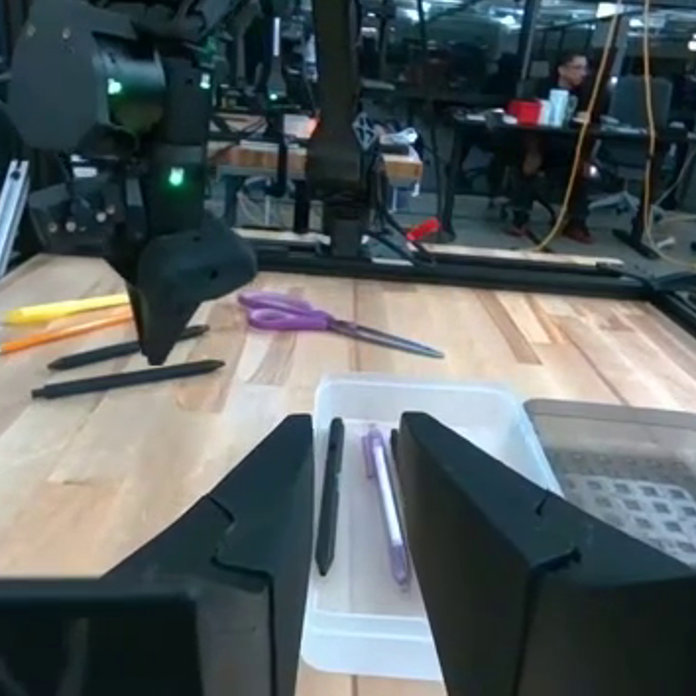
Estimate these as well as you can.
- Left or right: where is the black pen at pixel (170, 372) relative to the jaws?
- left
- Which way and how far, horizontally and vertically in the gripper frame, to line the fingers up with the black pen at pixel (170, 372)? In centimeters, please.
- left: 11.7 centimeters and down: 13.5 centimeters
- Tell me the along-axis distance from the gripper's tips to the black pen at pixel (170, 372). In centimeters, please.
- approximately 34.7 centimeters
